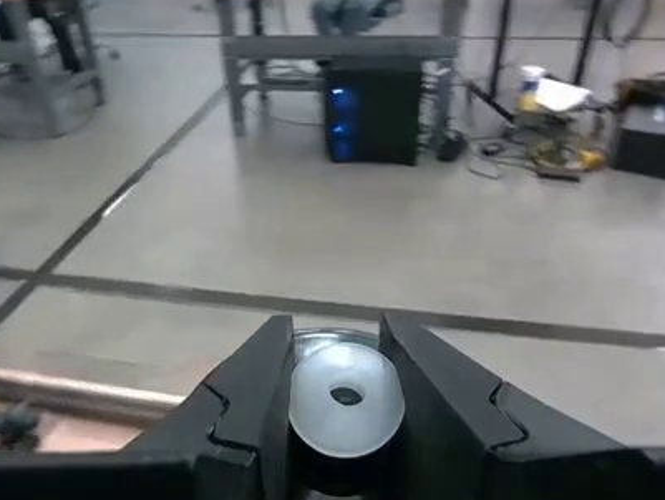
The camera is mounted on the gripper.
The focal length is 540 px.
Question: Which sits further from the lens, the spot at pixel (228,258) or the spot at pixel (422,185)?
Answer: the spot at pixel (422,185)

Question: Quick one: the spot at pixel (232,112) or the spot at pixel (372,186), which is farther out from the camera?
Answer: the spot at pixel (232,112)

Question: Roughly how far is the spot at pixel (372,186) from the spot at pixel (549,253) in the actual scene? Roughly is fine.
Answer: 0.9 meters

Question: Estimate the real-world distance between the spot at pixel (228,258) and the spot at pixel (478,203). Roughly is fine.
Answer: 1.2 meters

